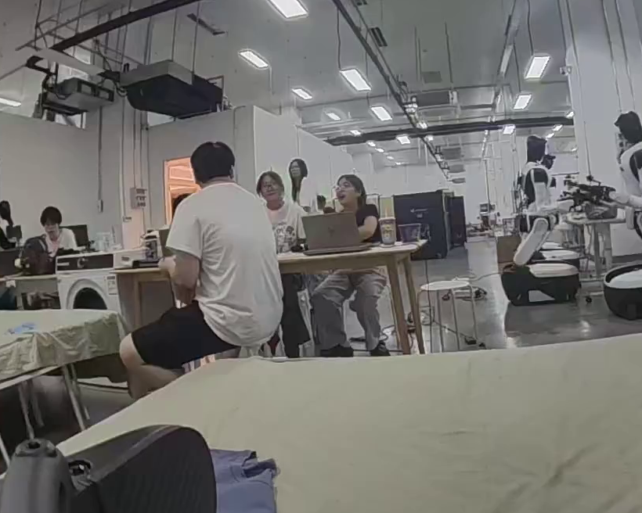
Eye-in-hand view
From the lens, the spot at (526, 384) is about three feet away.
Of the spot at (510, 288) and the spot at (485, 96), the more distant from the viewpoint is the spot at (485, 96).
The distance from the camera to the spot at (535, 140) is twelve feet.
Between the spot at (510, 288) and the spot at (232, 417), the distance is eleven feet.
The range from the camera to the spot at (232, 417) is three feet.
